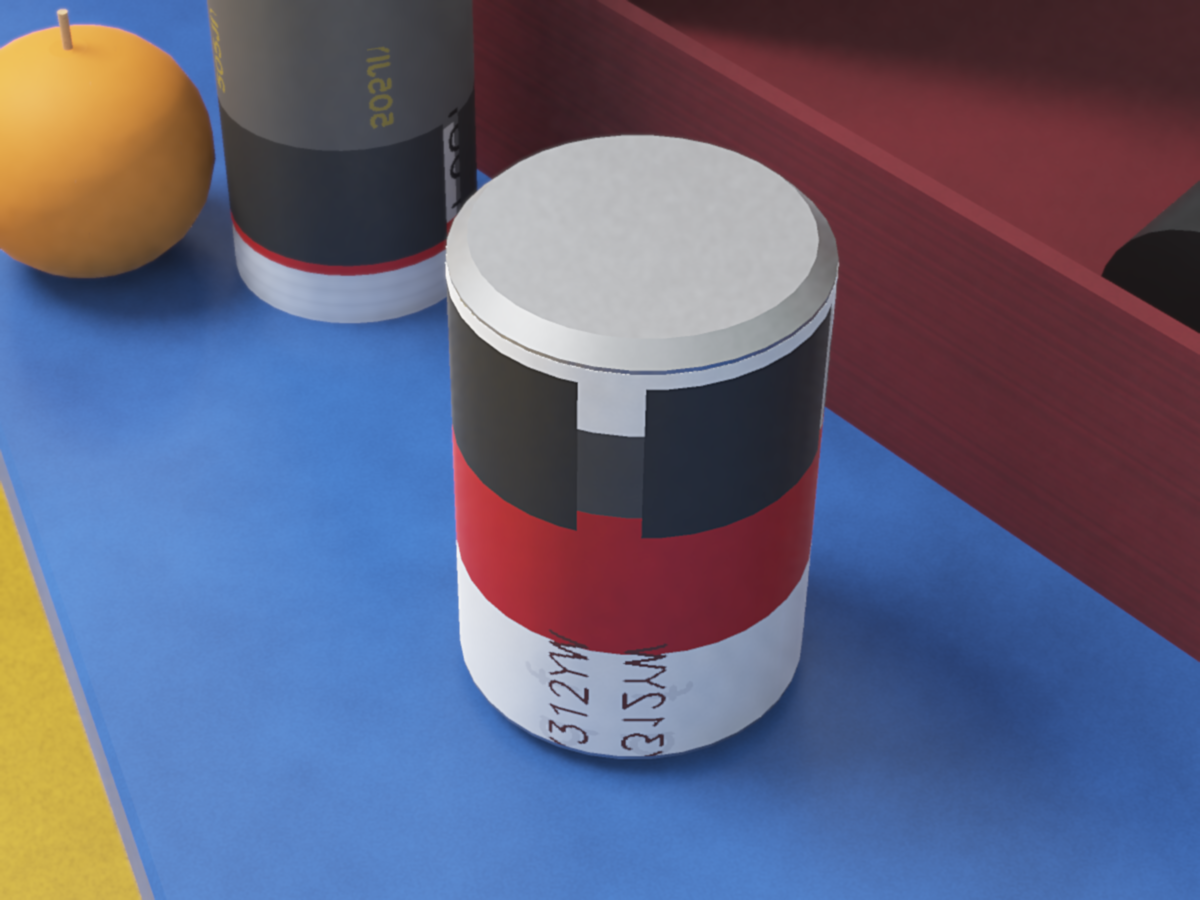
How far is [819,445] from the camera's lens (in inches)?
17.85

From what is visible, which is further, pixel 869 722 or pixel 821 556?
pixel 821 556

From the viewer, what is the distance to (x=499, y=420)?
1.404 ft

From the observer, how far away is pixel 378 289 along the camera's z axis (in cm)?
58.4

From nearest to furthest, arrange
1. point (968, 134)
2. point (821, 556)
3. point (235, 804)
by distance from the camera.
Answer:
1. point (235, 804)
2. point (821, 556)
3. point (968, 134)

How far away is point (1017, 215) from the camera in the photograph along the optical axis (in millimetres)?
625

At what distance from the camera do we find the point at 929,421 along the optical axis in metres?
0.537

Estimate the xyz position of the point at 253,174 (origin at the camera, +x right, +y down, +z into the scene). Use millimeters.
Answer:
(-86, -68, 570)

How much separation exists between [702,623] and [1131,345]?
0.356 ft

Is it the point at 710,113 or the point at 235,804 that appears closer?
the point at 235,804

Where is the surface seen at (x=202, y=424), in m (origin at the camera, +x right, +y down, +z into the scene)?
(-0.096, -0.006, 0.558)

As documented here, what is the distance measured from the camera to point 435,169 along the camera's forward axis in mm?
571

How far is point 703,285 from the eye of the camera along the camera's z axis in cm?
41.9

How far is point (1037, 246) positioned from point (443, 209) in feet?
0.531

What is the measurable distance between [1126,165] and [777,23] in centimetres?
12.0

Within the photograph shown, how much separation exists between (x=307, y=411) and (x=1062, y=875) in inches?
8.52

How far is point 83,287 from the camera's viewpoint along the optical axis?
1.969ft

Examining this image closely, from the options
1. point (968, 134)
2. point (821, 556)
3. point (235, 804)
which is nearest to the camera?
point (235, 804)

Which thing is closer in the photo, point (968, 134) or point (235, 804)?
point (235, 804)

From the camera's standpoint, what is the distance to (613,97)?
579 millimetres

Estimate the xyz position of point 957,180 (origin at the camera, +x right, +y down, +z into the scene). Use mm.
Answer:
(99, -75, 637)

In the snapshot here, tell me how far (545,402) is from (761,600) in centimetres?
6.9

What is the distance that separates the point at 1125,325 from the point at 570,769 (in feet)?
0.481
